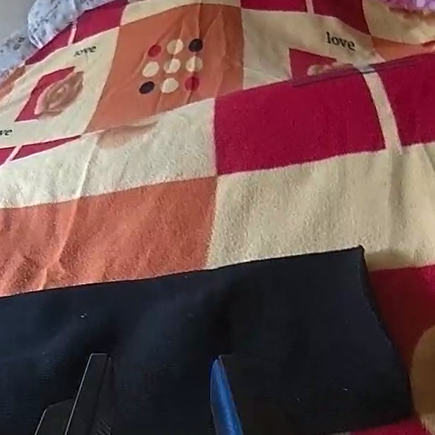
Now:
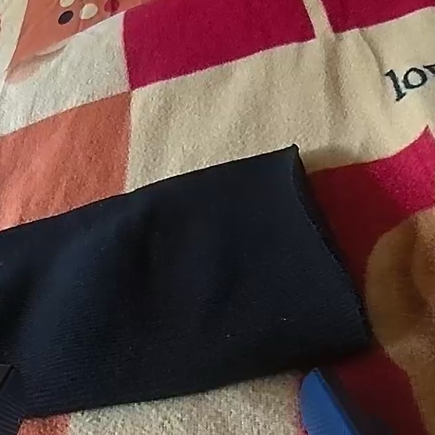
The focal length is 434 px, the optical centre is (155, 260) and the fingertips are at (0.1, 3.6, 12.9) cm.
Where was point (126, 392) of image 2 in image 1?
out of view
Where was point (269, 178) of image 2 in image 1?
[339, 273]
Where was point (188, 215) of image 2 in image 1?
[265, 295]
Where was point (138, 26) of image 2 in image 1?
[227, 116]
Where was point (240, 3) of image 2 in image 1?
[321, 107]
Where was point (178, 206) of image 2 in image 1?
[257, 287]
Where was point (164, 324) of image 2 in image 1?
[242, 385]
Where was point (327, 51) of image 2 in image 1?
[394, 163]
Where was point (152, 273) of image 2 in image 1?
[233, 342]
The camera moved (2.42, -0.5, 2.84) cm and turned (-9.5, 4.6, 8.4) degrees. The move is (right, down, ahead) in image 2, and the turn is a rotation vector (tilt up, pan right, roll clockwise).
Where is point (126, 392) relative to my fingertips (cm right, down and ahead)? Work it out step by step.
Match in image 1: out of view, so can't triangulate
Depth by eye ≈ 14.6 cm
Right of the camera ≈ -1.0 cm
Down from the camera ≈ 4.6 cm
From the fingertips = (right, down, depth) - fingertips = (-1.0, 4.6, 14.6) - (0.1, 3.6, 12.9) = (-1.1, 1.0, 1.7) cm
If I closed now, would that point be between the fingertips? maybe
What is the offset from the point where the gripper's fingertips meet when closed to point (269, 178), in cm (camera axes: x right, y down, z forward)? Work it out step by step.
Match in image 1: (339, 273)
Lens distortion: too large to triangulate
Depth by eye ≈ 17.4 cm
Right of the camera ≈ 4.8 cm
Down from the camera ≈ -3.4 cm
From the fingertips = (right, down, depth) - fingertips = (4.8, -3.4, 17.4) - (0.1, 3.6, 12.9) = (4.7, -7.0, 4.5) cm
If I closed now, would that point be between the fingertips? no
